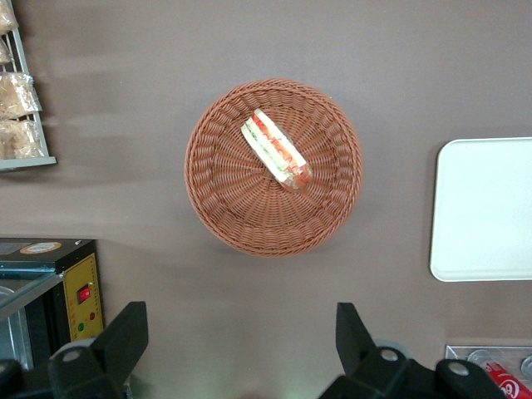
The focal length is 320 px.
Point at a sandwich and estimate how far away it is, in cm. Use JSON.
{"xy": [277, 151], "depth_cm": 47.2}
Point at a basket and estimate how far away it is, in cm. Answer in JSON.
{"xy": [224, 208], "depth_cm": 58.5}
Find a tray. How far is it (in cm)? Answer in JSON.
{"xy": [486, 208], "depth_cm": 58.3}
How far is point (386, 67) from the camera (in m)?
0.543
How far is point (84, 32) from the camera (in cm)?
54.8
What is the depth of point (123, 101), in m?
0.569
